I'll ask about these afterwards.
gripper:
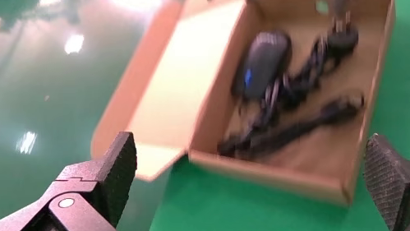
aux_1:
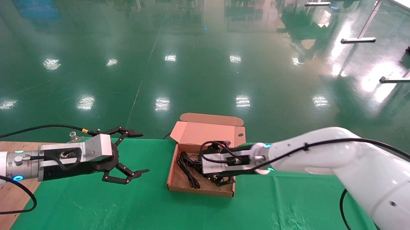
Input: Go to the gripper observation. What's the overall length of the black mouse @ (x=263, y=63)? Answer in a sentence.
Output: Based on the photo, the length of the black mouse @ (x=263, y=63) is estimated at 100 millimeters.
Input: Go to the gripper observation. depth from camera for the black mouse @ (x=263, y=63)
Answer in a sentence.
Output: The estimated depth of the black mouse @ (x=263, y=63) from the camera is 452 millimeters.
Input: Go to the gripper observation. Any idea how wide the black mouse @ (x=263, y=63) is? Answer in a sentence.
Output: The real-world width of the black mouse @ (x=263, y=63) is close to 53 millimeters.
